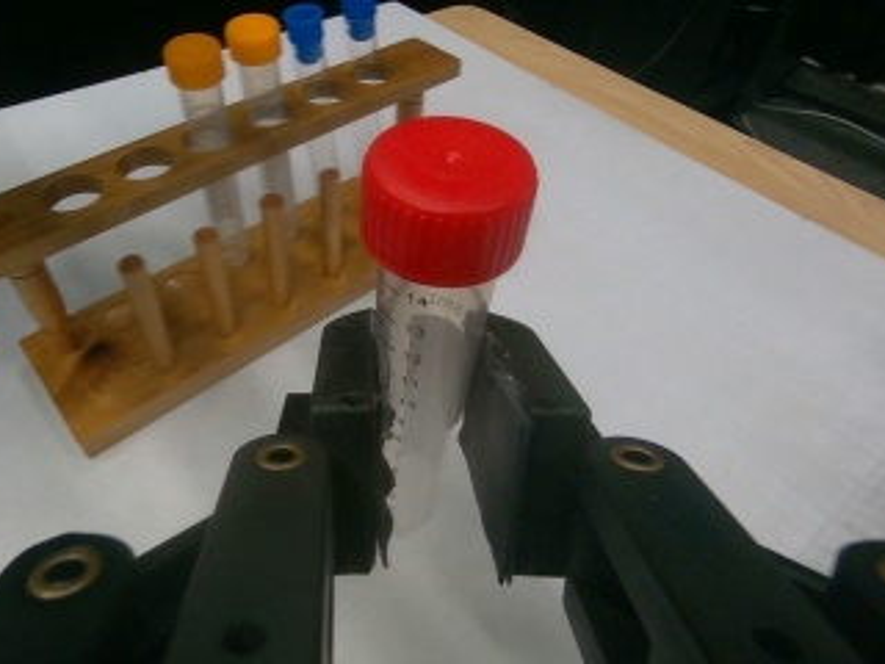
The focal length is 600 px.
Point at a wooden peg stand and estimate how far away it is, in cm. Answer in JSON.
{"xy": [131, 352], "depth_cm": 26.4}
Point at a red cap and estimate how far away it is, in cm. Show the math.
Pixel: (449, 172)
Endpoints: (443, 286), (452, 117)
Size in the image = √((452 − 443)² + (286 − 117)²) = 169 px
Physical size ≈ 1.8 cm
Depth = focal length × physical size ÷ size in the image = 600 × 1.8 ÷ 169 = 6.4 cm
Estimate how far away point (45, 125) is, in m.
0.418
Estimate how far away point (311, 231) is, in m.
0.319
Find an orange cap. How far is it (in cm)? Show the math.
Pixel: (192, 51)
Endpoints: (164, 62), (222, 62)
Size in the image = 222 − 164 = 58 px
Physical size ≈ 2.1 cm
Depth = focal length × physical size ÷ size in the image = 600 × 2.1 ÷ 58 = 21.7 cm
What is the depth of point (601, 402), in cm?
26.7
